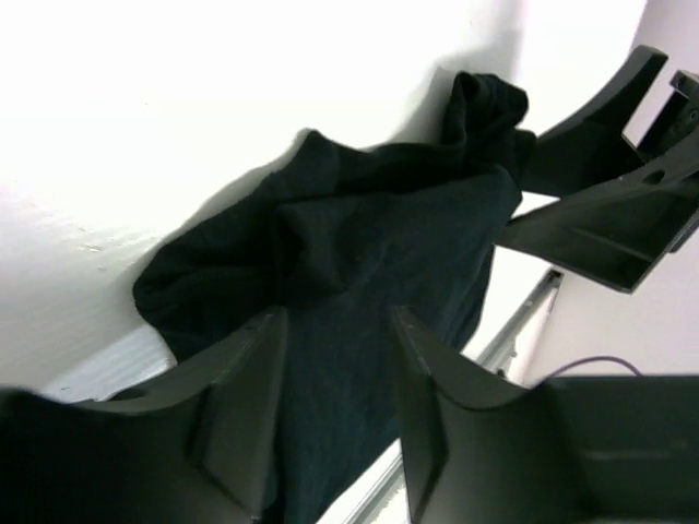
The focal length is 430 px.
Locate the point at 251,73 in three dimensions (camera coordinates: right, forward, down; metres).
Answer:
(-0.029, 0.128, -0.056)

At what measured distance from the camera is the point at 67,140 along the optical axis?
97 millimetres

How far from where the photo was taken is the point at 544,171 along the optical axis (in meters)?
0.284

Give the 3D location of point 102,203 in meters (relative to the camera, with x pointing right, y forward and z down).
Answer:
(-0.063, 0.108, -0.015)

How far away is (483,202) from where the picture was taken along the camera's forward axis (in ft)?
0.692

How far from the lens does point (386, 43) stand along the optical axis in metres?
0.171

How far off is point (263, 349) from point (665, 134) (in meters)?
0.277

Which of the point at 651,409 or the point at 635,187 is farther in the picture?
the point at 635,187

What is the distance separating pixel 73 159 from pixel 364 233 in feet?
0.340

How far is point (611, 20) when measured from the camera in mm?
441

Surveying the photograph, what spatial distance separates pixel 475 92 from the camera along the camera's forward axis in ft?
0.709

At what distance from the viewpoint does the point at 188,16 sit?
0.352ft

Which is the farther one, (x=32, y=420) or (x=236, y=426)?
(x=236, y=426)

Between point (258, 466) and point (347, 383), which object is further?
point (347, 383)

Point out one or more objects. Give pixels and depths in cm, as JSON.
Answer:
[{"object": "bunched cloth", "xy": [360, 240], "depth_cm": 17.4}]

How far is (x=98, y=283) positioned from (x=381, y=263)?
109 mm

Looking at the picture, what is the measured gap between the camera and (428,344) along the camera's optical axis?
104 millimetres

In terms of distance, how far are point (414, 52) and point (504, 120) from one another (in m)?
0.073
